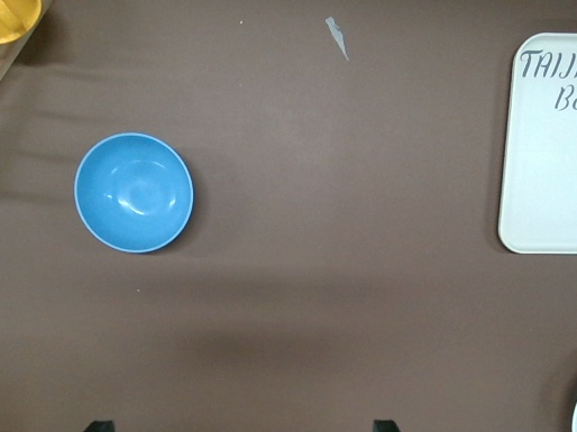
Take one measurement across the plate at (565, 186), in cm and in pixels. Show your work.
Actual size ≈ 26.7 cm
Edge pixels: (563, 34), (563, 253)
Size in pixels = 253 - 34 = 219 px
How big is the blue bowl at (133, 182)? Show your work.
Actual size ≈ 13.6 cm
Edge pixels: (133, 132), (133, 251)
Size in pixels = 251 - 132 = 119 px
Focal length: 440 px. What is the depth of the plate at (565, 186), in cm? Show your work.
Depth = focal length × actual size / size in pixels = 440 × 26.7 / 219 = 53.6 cm
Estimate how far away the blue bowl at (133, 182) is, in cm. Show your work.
Depth = focal length × actual size / size in pixels = 440 × 13.6 / 119 = 50.3 cm
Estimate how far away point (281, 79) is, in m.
0.52
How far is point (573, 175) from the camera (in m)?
0.54
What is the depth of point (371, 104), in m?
0.53
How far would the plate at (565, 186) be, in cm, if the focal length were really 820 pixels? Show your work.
Depth = focal length × actual size / size in pixels = 820 × 26.7 / 219 = 100.0 cm
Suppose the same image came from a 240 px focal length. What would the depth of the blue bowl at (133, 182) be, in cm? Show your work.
Depth = focal length × actual size / size in pixels = 240 × 13.6 / 119 = 27.4 cm
